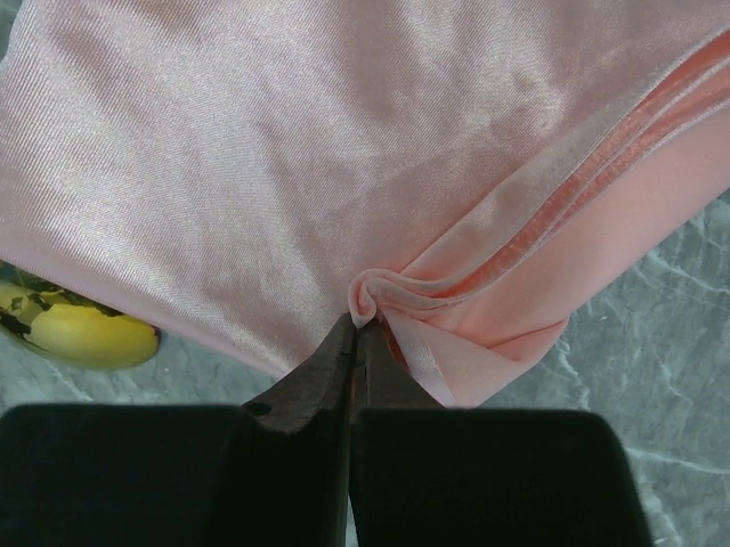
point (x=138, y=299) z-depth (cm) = 13
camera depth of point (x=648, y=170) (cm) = 13
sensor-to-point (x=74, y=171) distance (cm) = 12
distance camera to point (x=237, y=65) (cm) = 11
